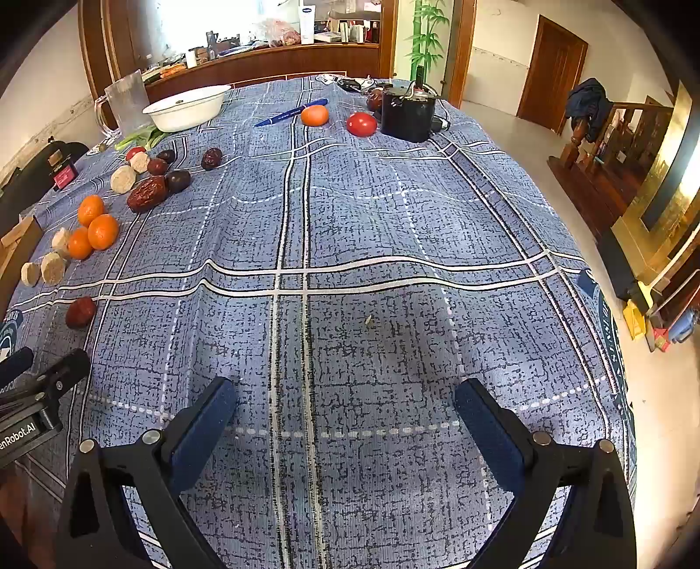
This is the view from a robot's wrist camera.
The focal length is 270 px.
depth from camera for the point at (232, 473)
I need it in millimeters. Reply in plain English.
The point at (232, 473) has a depth from the camera of 90 millimeters.
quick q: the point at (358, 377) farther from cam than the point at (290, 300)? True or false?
false
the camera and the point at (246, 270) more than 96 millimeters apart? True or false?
true
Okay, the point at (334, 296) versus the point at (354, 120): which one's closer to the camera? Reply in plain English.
Between the point at (354, 120) and the point at (334, 296), the nearer to the camera turns out to be the point at (334, 296).
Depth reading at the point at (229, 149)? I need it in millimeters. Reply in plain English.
The range from the camera to the point at (229, 149) is 242 millimeters.
